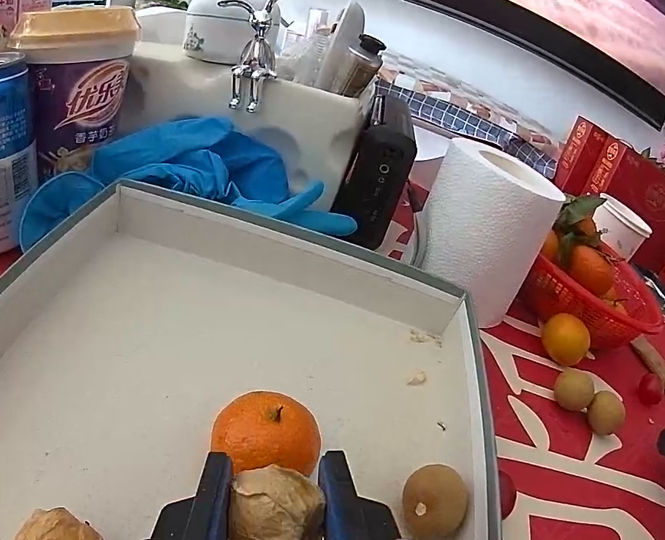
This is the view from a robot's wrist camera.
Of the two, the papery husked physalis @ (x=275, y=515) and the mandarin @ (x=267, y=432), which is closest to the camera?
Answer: the papery husked physalis
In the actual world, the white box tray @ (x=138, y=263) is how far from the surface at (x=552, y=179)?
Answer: 164.3 centimeters
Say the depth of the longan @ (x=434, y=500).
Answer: 14.0 centimeters
